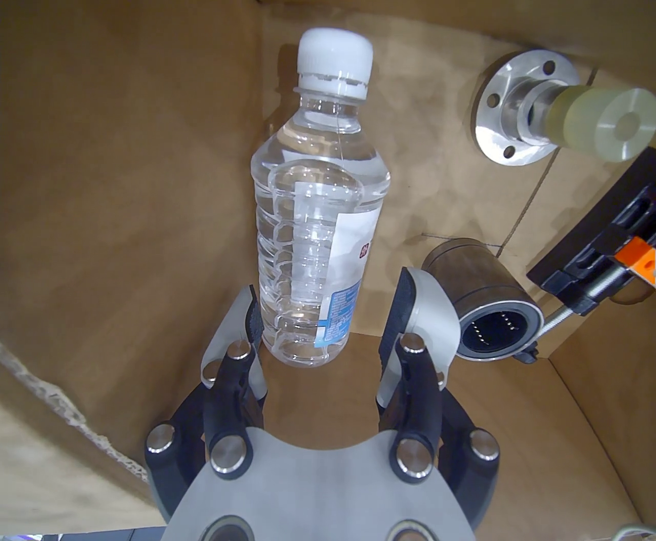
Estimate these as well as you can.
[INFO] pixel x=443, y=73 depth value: 124 millimetres
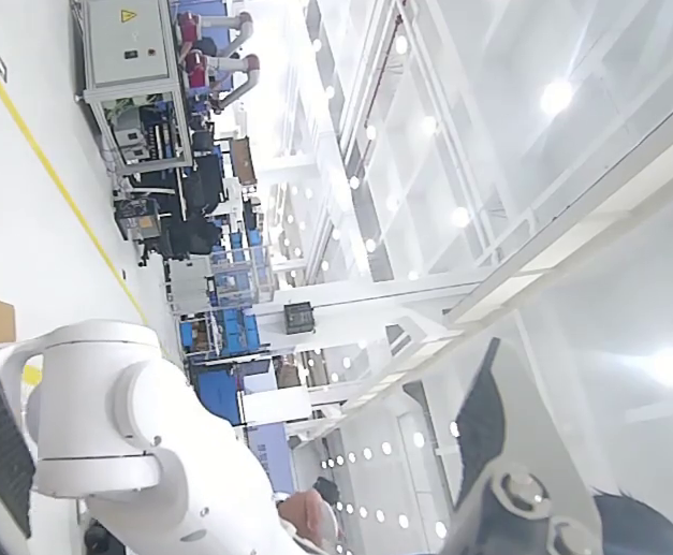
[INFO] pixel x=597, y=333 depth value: 4426 millimetres
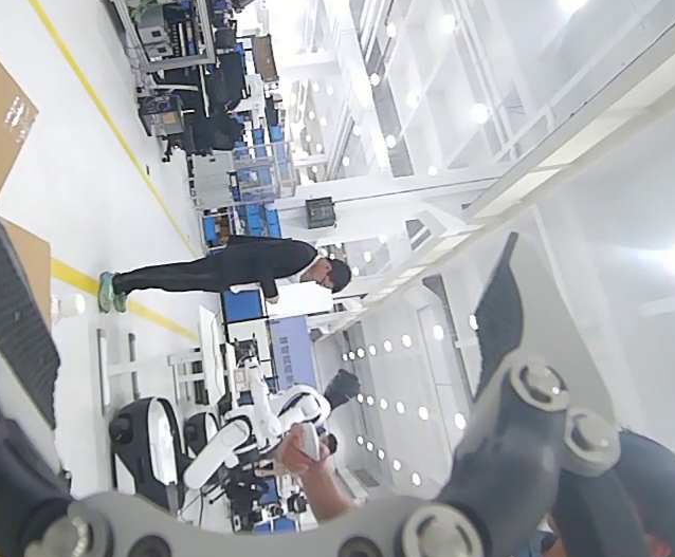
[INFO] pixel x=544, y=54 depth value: 4565 millimetres
